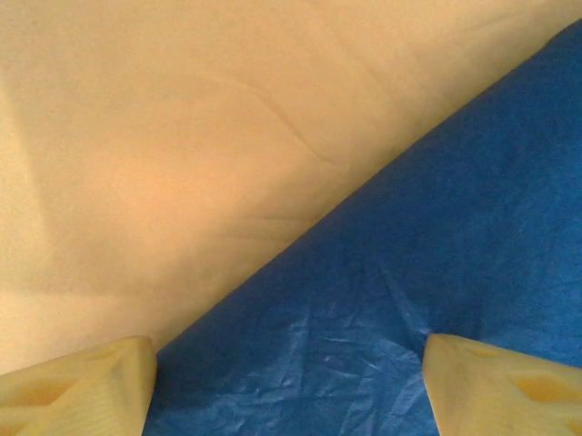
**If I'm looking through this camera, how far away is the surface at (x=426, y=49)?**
3.6 inches

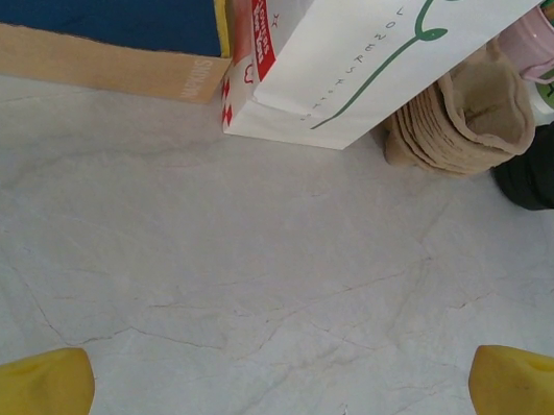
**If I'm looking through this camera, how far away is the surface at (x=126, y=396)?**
9.3 inches

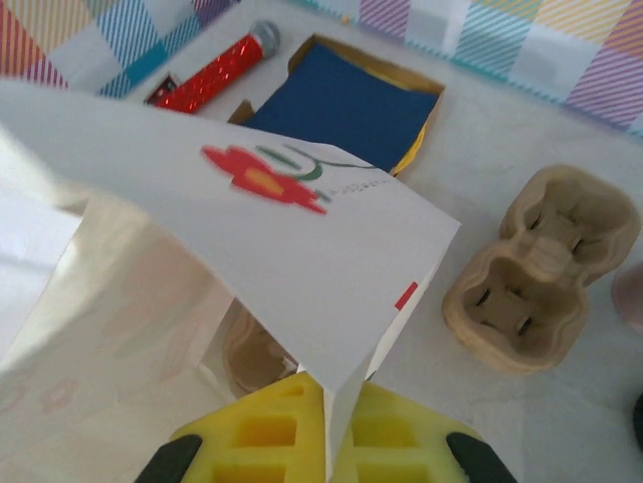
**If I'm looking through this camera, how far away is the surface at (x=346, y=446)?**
2.4 inches

